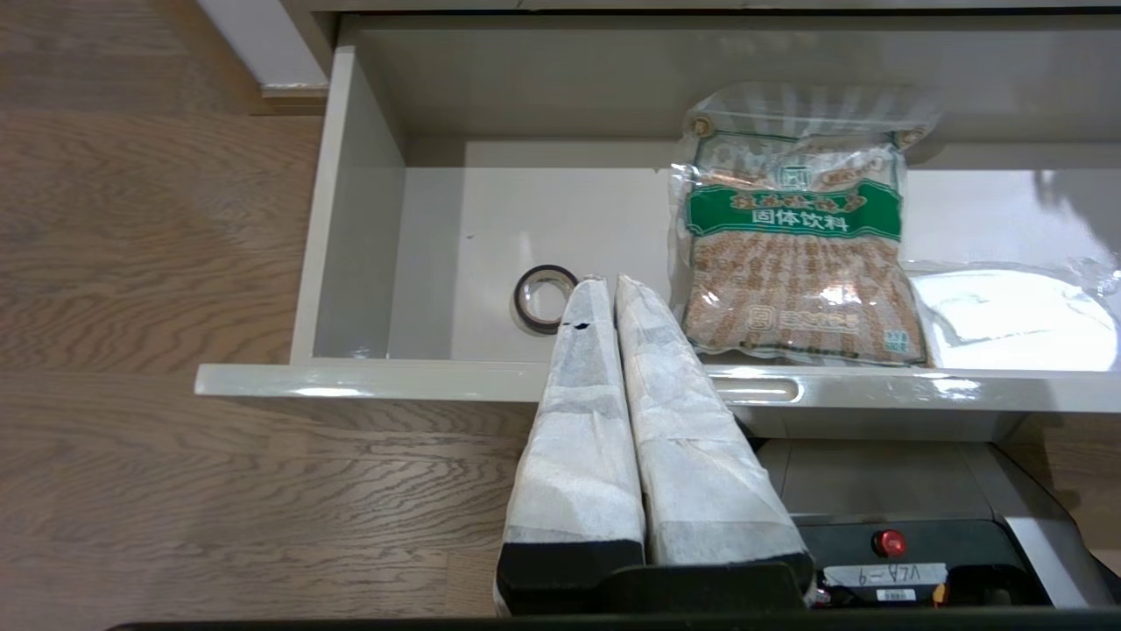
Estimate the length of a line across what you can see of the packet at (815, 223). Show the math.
Real span ≈ 20.7 cm
Edge pixels: (672, 218), (902, 227)
Apparent span = sqrt((902 - 672)^2 + (227 - 218)^2) = 230 px
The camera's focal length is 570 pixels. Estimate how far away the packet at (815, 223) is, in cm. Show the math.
Distance = focal length * real span / apparent span = 570 * 20.7 / 230 = 51.3 cm
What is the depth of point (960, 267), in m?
0.539
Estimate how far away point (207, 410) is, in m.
0.940
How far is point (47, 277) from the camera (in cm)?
103.6
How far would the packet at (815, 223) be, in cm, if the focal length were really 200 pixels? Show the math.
Distance = focal length * real span / apparent span = 200 * 20.7 / 230 = 18.0 cm
